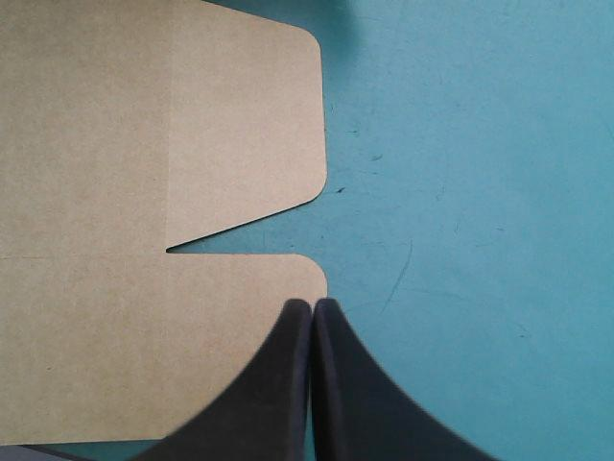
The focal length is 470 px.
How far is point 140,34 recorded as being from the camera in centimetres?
32.1

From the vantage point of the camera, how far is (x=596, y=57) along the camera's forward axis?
1.107ft

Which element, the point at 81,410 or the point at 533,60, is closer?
the point at 81,410

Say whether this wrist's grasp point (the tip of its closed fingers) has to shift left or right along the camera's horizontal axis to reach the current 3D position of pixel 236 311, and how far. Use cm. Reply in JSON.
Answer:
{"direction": "left", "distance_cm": 4.1}

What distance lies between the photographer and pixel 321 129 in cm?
31.0

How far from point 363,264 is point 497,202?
0.318ft

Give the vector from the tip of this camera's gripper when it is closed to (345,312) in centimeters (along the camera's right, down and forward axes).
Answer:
(2.2, 2.9, 15.7)

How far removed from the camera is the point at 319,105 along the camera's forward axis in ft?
1.034

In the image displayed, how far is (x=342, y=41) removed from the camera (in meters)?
0.329

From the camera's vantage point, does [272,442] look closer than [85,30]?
Yes

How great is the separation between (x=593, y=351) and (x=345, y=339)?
0.832 ft

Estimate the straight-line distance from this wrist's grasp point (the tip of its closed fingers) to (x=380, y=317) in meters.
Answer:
0.167

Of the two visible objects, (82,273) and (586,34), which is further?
(586,34)

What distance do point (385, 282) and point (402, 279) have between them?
0.036 feet

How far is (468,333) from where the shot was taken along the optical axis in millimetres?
281

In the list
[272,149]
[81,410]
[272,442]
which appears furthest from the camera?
[272,149]

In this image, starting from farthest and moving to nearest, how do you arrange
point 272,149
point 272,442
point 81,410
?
1. point 272,149
2. point 81,410
3. point 272,442

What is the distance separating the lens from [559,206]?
307 mm

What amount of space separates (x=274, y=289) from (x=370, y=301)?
0.189 ft

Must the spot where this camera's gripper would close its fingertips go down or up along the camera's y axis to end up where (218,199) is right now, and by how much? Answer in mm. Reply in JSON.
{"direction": "up", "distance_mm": 38}

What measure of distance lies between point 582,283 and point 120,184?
0.290m

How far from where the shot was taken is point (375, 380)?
8.2 cm

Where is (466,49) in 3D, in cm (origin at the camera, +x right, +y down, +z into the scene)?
(11.2, -11.1, 33.3)

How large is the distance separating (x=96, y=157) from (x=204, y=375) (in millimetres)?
147

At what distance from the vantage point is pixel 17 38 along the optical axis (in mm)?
308

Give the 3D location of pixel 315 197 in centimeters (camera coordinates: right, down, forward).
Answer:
(0.6, -0.7, 29.7)

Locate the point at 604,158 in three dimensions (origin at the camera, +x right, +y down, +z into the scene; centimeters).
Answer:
(19.8, -3.3, 31.7)
